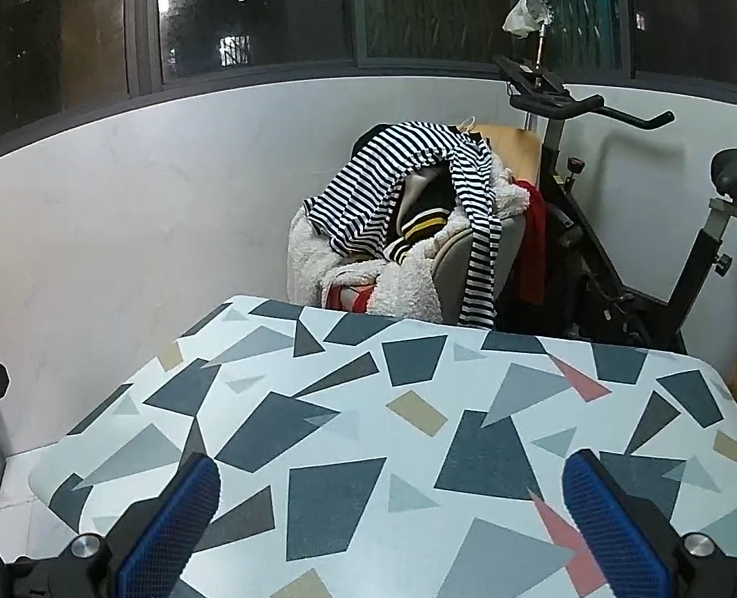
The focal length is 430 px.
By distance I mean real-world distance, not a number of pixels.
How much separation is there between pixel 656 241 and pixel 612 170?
29.2 centimetres

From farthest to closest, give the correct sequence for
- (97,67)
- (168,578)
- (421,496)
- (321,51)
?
(321,51) → (97,67) → (421,496) → (168,578)

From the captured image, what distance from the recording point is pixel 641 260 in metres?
1.21

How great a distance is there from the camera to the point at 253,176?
123.8cm

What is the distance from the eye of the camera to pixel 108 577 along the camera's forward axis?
0.06m

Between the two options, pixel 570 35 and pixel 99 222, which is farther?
pixel 570 35

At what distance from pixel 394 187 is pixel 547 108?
0.43 metres

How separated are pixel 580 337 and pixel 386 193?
0.72 m

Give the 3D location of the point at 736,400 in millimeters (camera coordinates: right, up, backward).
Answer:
(614, -154, -505)

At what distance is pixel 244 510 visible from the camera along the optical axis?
40.8 centimetres

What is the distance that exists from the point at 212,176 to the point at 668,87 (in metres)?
1.44

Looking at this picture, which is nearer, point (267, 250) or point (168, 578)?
point (168, 578)

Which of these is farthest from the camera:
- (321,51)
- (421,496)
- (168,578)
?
(321,51)

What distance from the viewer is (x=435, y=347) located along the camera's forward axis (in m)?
0.68

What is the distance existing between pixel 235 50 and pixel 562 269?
4.160ft

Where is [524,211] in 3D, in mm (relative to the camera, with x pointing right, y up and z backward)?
(362, 212, -951)

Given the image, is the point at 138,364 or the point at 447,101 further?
the point at 447,101

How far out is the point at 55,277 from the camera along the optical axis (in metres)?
1.06

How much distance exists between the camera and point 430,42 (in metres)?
1.52

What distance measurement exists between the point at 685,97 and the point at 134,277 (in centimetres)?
174.9

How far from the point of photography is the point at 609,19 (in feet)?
4.12

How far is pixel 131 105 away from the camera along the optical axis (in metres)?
1.04

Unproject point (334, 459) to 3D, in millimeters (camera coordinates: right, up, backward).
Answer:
(-41, -186, -475)
